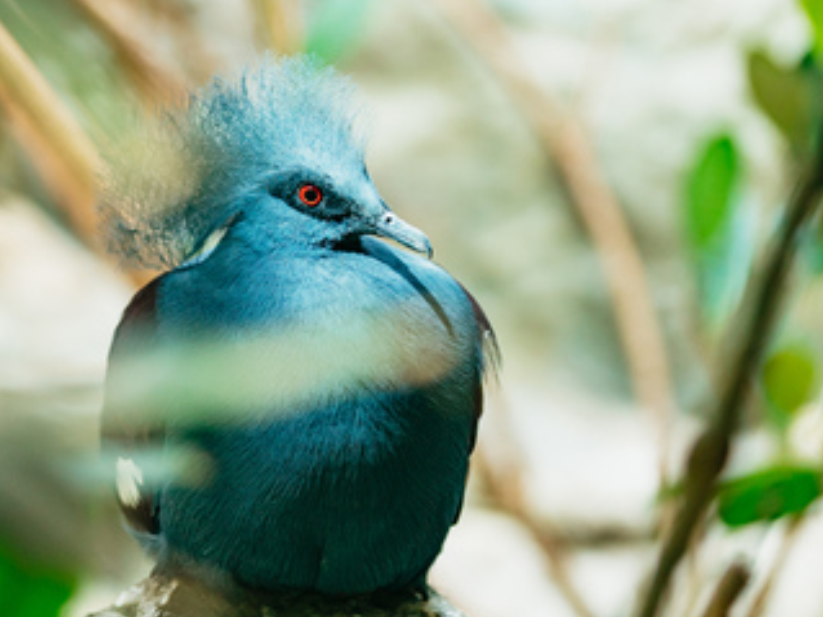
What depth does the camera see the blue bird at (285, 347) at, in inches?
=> Depth: 37 in.
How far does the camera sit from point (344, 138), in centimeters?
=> Roughly 103 cm.
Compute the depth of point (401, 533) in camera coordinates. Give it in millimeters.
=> Depth: 996 mm.
